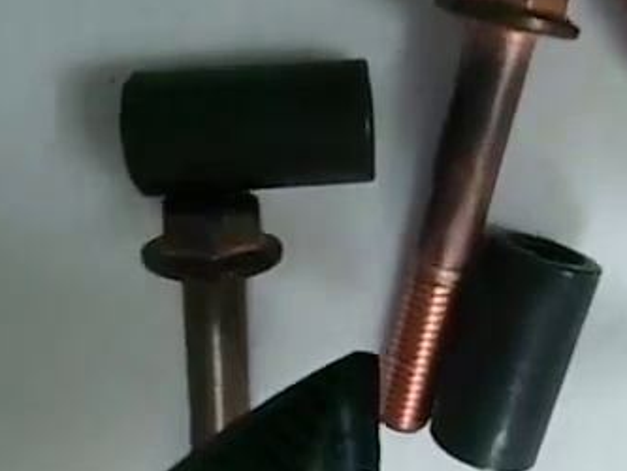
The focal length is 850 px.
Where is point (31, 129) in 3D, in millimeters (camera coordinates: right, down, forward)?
(-43, -16, 138)

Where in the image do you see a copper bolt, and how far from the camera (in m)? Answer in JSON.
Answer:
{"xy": [477, 179], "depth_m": 0.123}

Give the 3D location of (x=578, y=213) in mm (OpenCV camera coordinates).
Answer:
(42, -4, 132)

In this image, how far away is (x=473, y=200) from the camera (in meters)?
0.12

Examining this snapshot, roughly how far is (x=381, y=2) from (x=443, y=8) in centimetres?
1.4

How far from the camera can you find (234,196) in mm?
128

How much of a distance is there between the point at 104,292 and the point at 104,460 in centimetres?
3.0

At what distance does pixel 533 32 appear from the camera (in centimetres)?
11.3

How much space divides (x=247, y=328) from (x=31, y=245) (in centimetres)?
3.6

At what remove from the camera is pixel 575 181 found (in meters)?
0.13

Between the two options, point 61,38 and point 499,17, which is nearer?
point 499,17

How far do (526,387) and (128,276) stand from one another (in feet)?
0.22

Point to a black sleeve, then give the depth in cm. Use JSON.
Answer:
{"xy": [514, 349], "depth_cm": 12.4}

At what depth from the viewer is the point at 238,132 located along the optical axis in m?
0.12

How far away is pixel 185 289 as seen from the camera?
0.13 meters

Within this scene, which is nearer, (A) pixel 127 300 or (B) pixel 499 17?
(B) pixel 499 17

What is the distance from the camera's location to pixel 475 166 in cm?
12.3

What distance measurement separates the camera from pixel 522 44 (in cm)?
11.6
